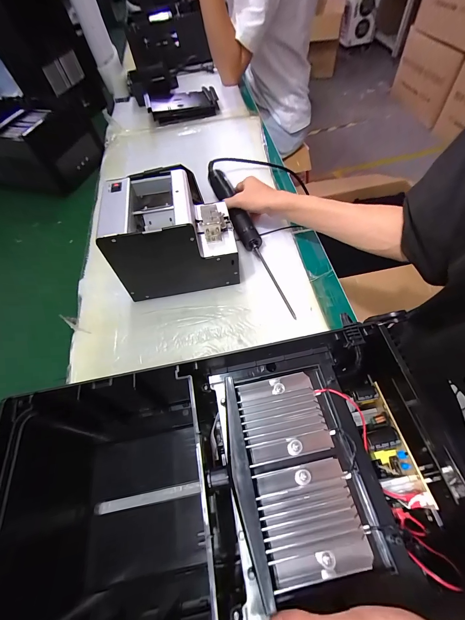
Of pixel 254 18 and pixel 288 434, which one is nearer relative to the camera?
pixel 288 434

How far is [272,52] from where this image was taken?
873mm

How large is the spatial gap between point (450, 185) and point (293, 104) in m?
1.063

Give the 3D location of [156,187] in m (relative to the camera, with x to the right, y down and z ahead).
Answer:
(-0.116, -0.187, 0.414)

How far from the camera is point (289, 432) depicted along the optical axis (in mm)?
249

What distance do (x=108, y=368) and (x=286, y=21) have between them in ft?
3.616

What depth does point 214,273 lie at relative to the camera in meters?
0.428

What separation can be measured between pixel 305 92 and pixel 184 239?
43.83 inches

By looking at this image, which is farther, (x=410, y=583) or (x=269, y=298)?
(x=269, y=298)

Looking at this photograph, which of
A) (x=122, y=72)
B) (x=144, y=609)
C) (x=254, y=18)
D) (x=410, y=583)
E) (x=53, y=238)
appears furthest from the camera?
(x=122, y=72)

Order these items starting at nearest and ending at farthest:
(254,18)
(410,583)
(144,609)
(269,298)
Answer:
(410,583)
(144,609)
(269,298)
(254,18)

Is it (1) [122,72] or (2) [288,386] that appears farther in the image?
(1) [122,72]

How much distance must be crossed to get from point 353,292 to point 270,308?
50.8 cm

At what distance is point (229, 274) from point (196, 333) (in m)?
0.109

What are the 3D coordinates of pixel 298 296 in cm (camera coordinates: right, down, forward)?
(10.7, -2.2, 43.5)

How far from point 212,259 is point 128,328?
0.565 ft

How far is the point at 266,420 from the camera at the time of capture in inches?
10.13

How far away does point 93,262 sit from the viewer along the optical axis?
0.497 meters

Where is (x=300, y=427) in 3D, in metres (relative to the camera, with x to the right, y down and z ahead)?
(0.063, 0.109, 0.251)

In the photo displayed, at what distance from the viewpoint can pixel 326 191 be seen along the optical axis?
1.076 m

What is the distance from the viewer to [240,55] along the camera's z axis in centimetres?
81.4

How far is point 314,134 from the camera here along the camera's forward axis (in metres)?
2.080

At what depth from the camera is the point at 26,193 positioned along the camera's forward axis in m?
0.696
